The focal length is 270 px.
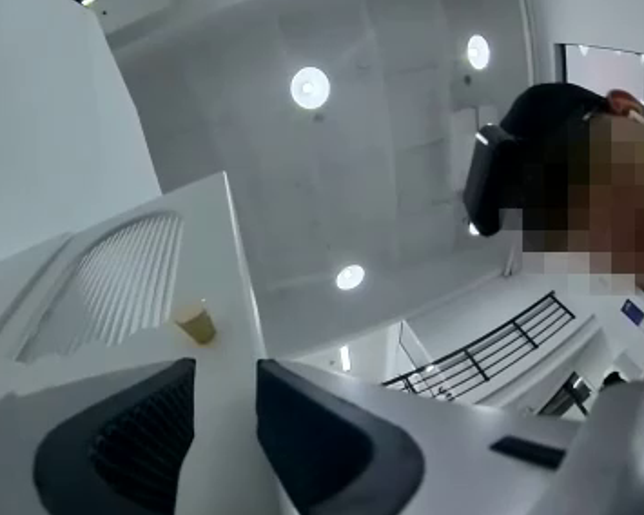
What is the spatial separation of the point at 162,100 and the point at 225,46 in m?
1.311

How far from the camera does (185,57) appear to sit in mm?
3092

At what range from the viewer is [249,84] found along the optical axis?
12.077 ft

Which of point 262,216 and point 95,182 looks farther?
point 262,216

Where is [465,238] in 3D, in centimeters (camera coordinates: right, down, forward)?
(350.2, -40.4, 683.9)

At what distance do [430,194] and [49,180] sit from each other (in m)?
6.283

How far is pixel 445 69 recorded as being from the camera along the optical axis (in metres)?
4.607

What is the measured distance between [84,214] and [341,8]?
4812 mm

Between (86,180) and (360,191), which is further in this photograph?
(360,191)

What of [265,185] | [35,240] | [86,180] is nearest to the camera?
[35,240]

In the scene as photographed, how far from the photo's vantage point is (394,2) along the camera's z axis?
3644 mm

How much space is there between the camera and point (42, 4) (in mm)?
480

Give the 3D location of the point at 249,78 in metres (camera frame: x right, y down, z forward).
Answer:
(-0.960, -2.764, 3.634)

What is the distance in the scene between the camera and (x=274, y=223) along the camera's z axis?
5.146 m

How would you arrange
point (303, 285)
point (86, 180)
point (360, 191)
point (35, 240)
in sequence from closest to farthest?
point (35, 240), point (86, 180), point (360, 191), point (303, 285)

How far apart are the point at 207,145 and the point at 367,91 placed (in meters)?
2.886

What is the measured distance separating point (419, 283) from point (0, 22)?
7146 mm

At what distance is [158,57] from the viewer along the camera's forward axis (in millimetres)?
2922

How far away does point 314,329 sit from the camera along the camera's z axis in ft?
19.927

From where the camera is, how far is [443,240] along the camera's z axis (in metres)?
6.678

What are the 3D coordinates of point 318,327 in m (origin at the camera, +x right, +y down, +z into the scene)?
(-0.044, 1.515, 6.089)

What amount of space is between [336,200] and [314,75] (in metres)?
2.518

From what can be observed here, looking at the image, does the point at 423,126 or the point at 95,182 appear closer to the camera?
the point at 95,182
